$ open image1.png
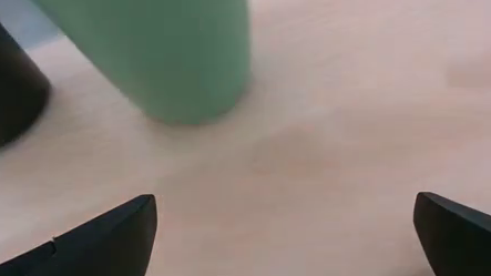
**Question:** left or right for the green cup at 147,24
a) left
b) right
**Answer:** a)

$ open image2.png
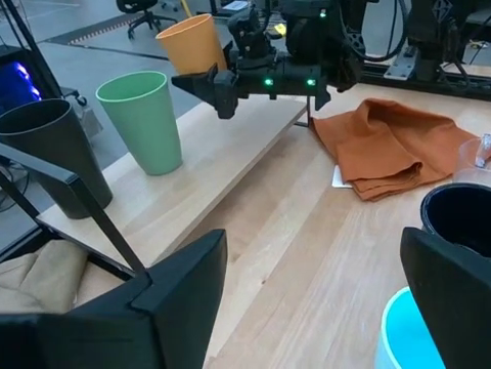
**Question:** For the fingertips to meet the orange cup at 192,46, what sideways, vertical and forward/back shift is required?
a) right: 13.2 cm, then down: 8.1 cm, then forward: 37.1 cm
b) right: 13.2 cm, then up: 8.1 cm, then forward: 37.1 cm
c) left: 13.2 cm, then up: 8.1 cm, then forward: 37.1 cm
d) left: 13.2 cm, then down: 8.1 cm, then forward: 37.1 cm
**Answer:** c)

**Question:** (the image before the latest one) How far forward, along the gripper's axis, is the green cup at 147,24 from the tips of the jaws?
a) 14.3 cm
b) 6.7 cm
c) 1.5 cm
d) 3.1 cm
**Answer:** c)

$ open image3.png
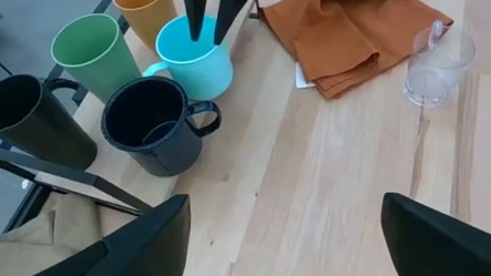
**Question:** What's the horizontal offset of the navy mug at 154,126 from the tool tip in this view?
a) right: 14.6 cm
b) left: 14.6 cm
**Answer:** b)

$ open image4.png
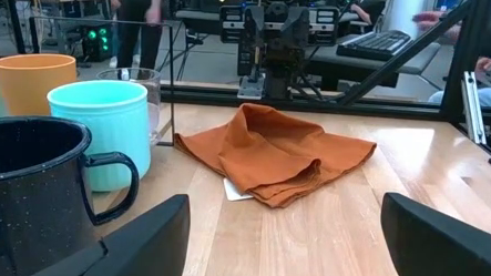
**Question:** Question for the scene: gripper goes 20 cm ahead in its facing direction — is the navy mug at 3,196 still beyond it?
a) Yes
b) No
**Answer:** b)

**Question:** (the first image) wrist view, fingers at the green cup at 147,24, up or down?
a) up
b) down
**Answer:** a)

